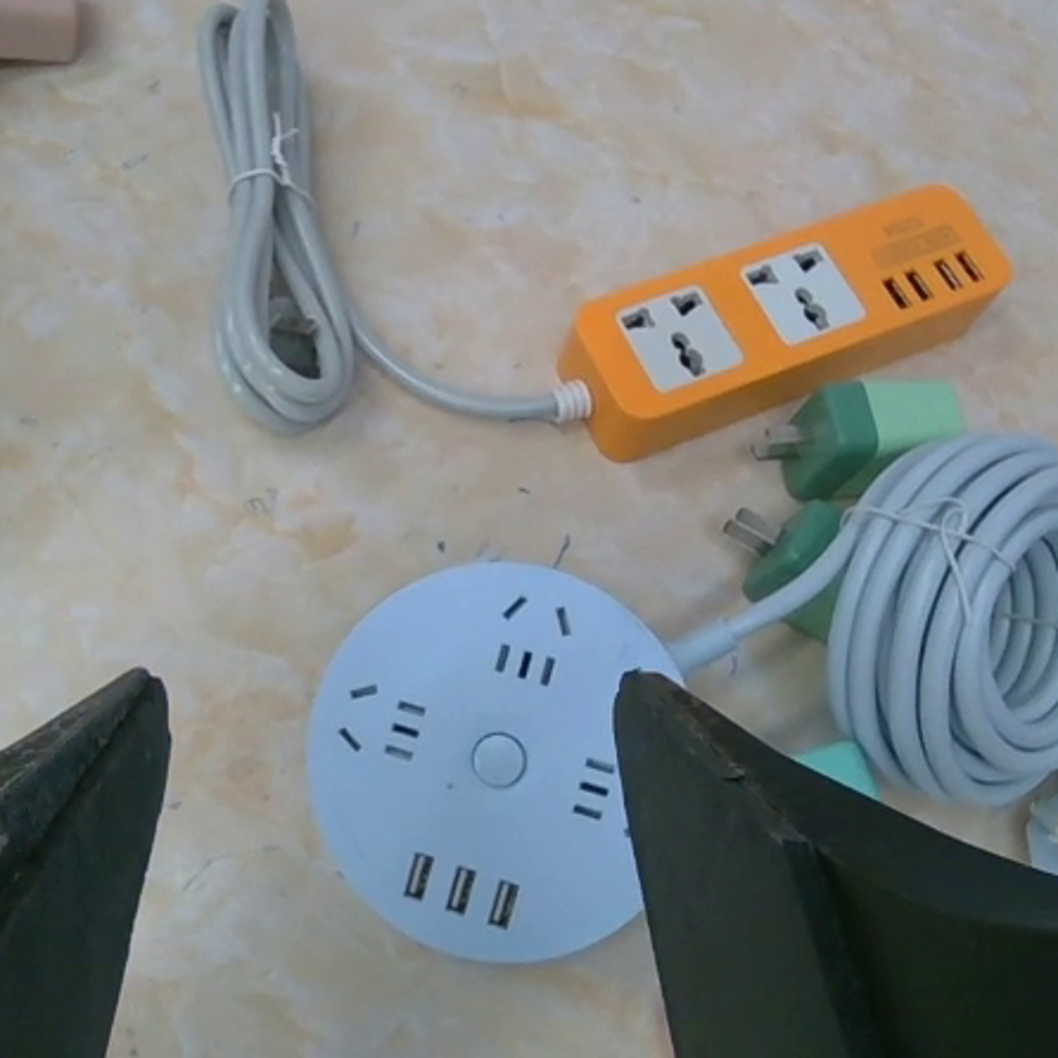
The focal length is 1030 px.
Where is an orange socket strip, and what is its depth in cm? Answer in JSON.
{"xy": [769, 321], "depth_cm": 34.7}
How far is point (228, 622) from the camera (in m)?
0.33
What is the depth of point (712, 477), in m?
0.36
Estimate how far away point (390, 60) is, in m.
0.42
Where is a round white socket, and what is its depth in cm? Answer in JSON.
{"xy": [470, 812], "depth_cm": 27.8}
